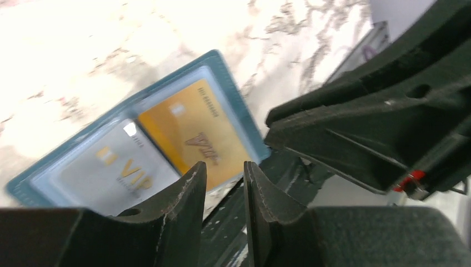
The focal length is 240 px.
Looking at this photo, what's the depth of the silvery-grey credit card at pixel (115, 173) (cm)? Round it. Reply in plain English. Around 16 cm.
Compared to 8.8 cm, is the gold credit card at pixel (187, 124) wider? no
